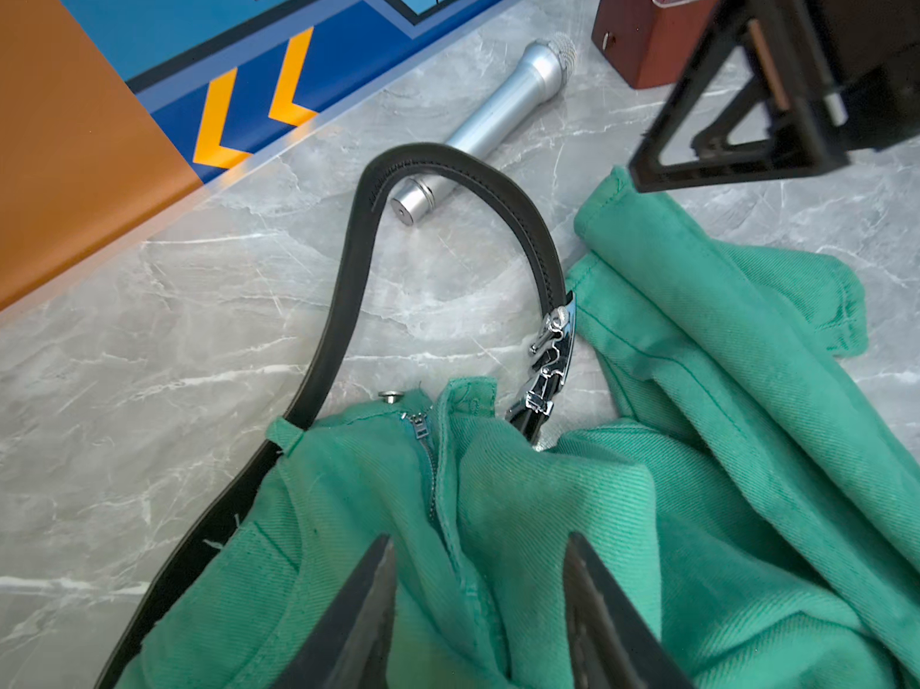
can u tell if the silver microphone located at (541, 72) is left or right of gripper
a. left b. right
b
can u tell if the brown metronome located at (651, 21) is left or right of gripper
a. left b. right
b
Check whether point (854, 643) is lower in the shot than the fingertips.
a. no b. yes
b
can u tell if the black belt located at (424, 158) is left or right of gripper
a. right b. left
b
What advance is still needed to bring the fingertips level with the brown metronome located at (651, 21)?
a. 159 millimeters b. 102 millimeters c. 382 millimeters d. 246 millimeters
c
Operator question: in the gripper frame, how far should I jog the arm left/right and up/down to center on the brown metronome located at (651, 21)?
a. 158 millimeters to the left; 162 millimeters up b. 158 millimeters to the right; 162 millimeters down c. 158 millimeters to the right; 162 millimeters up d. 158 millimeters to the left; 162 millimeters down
c
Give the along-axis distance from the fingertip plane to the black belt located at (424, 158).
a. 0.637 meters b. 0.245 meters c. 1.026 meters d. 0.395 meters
b
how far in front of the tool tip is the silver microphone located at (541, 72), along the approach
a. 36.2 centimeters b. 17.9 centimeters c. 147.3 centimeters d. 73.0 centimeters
a
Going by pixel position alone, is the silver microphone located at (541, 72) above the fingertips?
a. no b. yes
b
